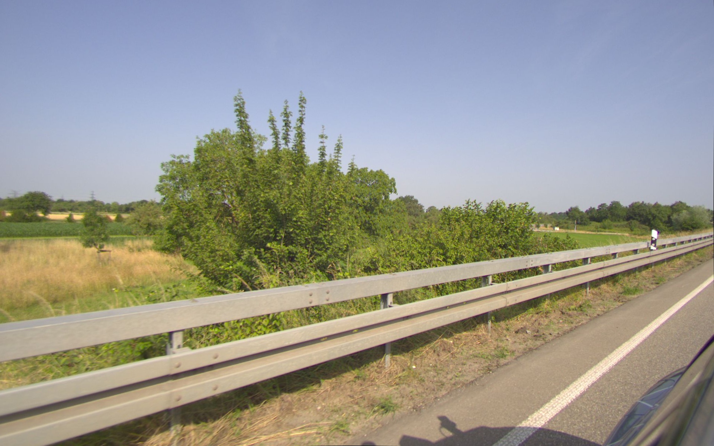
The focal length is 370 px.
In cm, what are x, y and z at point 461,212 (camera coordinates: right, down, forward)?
(364, -20, 1227)

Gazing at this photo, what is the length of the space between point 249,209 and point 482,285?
7024mm

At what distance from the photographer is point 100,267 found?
22.4 m

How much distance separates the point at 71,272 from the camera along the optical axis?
2062cm

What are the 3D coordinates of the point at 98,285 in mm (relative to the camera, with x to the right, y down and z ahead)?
(-13459, 3389, 19567)

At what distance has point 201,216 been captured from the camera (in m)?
6.72

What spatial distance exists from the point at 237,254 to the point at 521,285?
31.2 ft

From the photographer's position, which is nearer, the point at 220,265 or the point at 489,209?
the point at 220,265

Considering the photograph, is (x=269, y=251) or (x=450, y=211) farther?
(x=450, y=211)

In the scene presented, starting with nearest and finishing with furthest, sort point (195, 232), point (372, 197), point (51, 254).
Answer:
point (195, 232) → point (51, 254) → point (372, 197)

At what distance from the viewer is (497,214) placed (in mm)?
12881

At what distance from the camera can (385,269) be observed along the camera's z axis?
28.6 ft

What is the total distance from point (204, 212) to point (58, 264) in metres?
21.4

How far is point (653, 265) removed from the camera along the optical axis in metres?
11.4

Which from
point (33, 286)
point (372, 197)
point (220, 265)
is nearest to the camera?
point (220, 265)

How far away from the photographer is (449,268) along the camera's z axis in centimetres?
956

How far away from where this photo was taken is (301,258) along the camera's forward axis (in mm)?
6983

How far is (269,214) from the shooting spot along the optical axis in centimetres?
684

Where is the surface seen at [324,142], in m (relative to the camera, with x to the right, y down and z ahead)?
(-0.49, -1.29, 6.54)

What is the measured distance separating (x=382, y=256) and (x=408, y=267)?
1.50 m

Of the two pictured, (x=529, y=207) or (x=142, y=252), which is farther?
(x=142, y=252)

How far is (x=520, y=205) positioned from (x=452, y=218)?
9.06 ft

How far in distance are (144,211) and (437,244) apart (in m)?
68.5
